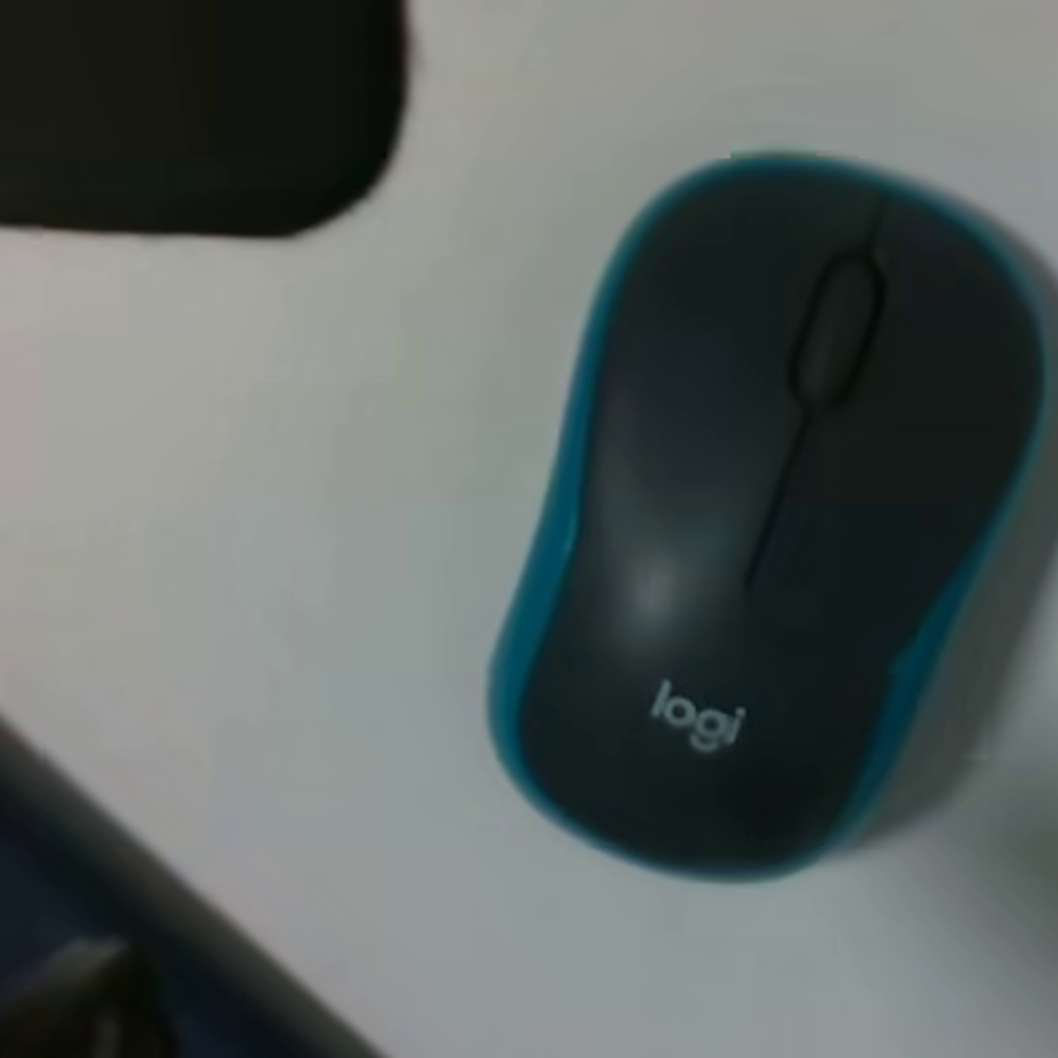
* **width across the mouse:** 2.1 inches
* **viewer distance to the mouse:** 7.4 inches
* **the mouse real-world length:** 3.6 inches
